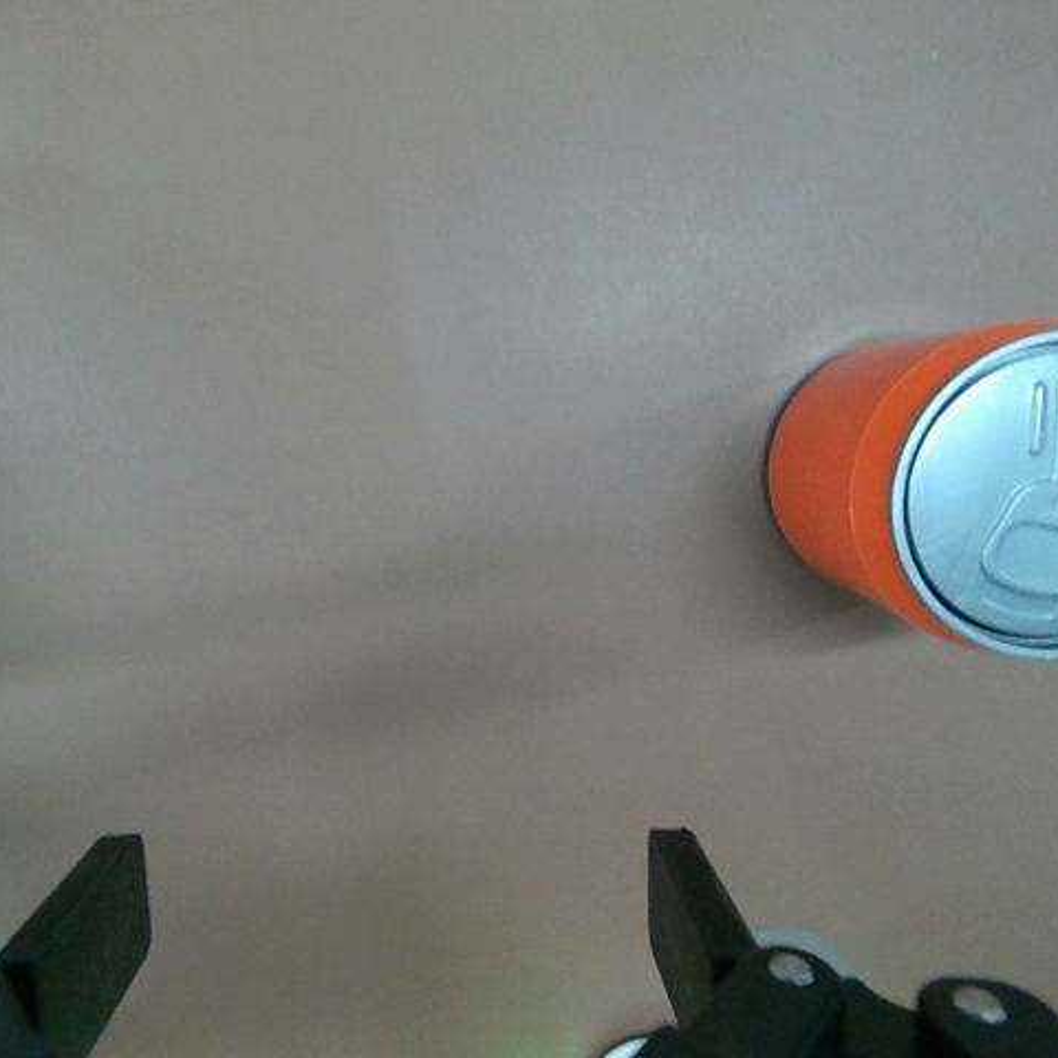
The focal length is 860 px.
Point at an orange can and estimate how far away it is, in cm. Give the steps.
Pixel: (957, 474)
Opposite edges: (961, 333), (961, 642)
Apparent span = 642 − 333 = 309 px
Actual span ≈ 15.8 cm
Distance = focal length × actual span / apparent span = 860 × 15.8 / 309 = 44.0 cm
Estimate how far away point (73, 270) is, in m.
0.65
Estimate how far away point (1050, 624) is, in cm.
42.7
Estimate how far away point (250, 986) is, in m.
0.74
